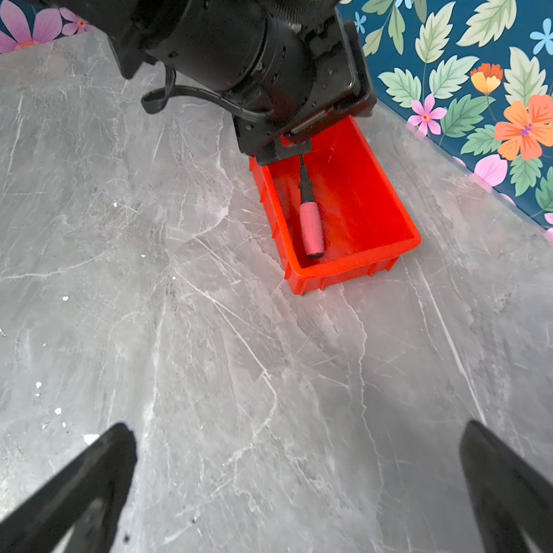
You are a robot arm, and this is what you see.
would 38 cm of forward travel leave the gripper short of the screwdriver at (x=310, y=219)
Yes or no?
No

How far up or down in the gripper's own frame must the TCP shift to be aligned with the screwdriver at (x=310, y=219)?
Down 3.2 cm

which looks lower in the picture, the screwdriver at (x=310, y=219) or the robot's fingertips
The robot's fingertips

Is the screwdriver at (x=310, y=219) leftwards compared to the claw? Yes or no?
No

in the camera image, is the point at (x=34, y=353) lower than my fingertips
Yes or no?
No

